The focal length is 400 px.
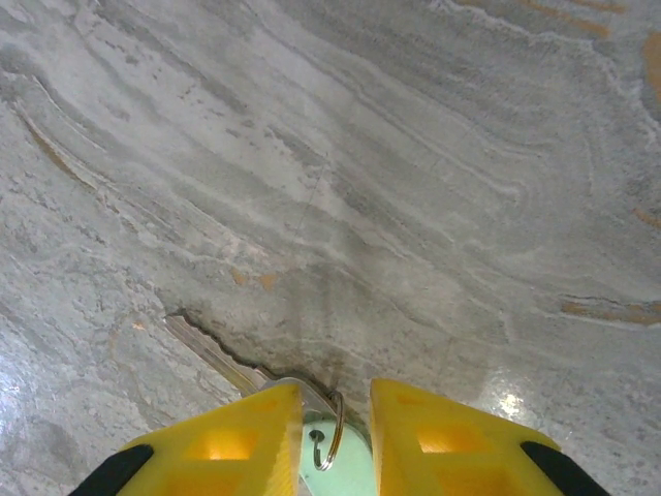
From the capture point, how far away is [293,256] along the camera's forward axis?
0.309 feet

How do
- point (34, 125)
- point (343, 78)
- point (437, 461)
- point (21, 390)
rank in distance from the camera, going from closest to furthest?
point (437, 461) < point (343, 78) < point (34, 125) < point (21, 390)

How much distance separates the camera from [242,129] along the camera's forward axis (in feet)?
0.288

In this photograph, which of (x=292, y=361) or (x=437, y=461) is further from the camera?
(x=292, y=361)

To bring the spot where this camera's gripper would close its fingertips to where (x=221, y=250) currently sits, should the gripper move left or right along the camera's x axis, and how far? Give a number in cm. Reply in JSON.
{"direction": "left", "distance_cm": 2.8}

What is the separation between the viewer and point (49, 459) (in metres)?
0.142

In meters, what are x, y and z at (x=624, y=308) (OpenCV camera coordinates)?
(0.059, 0.012, 0.080)

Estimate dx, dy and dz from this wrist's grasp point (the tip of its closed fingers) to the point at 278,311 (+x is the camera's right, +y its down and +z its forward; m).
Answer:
(-0.014, -0.020, 0.007)

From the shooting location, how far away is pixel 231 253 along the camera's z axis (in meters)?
0.098

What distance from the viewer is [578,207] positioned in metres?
0.077

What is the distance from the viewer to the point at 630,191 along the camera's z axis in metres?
0.074

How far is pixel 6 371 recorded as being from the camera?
0.133 meters

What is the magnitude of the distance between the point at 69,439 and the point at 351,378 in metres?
0.106

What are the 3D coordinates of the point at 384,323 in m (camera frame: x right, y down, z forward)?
(0.012, 0.018, 0.094)

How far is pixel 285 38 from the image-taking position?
80 millimetres

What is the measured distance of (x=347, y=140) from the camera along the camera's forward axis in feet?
0.273

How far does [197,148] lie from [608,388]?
0.105 metres

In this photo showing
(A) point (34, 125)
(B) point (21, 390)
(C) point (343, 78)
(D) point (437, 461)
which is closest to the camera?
(D) point (437, 461)

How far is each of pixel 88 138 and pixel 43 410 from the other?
9.7cm

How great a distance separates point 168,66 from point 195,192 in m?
0.028

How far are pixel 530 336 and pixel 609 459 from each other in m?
0.036

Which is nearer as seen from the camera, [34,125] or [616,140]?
[616,140]

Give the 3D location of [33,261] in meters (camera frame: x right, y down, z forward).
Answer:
(-0.086, 0.004, 0.115)

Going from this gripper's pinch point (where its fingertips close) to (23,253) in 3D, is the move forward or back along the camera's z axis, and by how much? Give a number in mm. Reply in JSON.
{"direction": "forward", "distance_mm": 21}

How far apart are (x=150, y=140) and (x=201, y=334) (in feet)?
0.167

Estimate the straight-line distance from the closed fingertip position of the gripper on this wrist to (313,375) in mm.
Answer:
12

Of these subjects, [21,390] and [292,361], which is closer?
[292,361]
